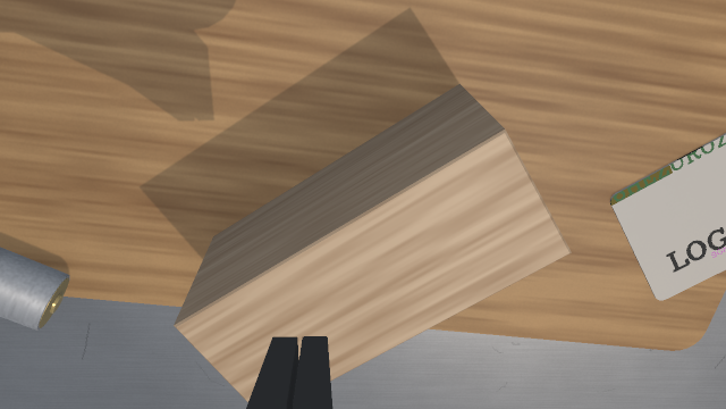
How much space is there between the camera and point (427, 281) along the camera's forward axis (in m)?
0.145

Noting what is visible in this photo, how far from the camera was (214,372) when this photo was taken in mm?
221

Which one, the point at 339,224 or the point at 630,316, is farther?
the point at 630,316

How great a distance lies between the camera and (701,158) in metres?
0.191

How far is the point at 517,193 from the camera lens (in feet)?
0.445

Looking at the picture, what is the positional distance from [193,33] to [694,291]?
0.683 feet

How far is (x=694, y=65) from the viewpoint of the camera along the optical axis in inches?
7.04

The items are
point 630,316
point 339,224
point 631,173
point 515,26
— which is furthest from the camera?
point 630,316

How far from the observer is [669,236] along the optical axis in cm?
20.4

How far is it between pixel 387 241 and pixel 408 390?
0.114 meters

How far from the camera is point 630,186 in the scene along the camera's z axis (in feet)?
0.639

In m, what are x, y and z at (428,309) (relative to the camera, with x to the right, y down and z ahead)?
(0.018, 0.029, 0.149)

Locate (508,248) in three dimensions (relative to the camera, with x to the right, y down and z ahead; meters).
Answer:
(0.038, 0.011, 0.142)

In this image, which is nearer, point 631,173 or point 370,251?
point 370,251

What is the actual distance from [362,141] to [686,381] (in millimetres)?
177

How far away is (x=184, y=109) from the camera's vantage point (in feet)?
0.582

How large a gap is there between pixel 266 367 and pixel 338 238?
0.050 metres
